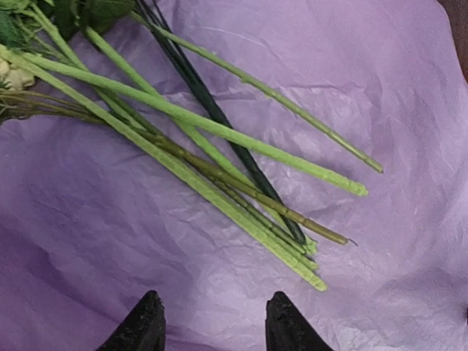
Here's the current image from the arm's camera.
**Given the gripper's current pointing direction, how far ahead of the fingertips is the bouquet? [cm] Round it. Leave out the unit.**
15

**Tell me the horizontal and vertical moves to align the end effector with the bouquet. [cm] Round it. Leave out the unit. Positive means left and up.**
18, 13

